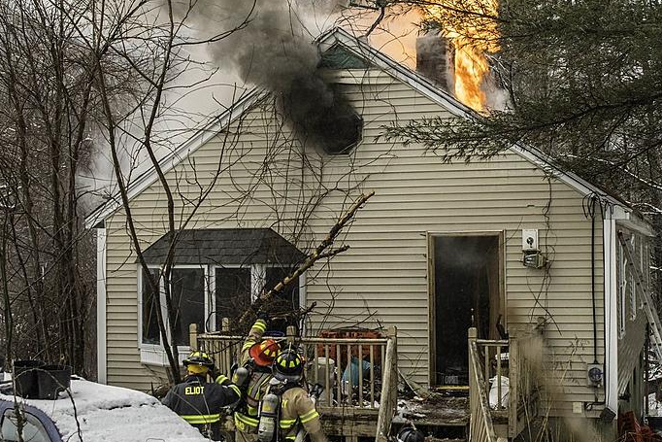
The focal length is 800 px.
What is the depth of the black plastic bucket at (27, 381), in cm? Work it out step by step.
Opposite edges: (26, 359), (26, 398)
Physical span ≈ 34.7 cm
Span in pixels = 398 - 359 = 39 px
Depth = focal length · physical span / span in pixels = 800 · 34.7 / 39 = 711.8 cm
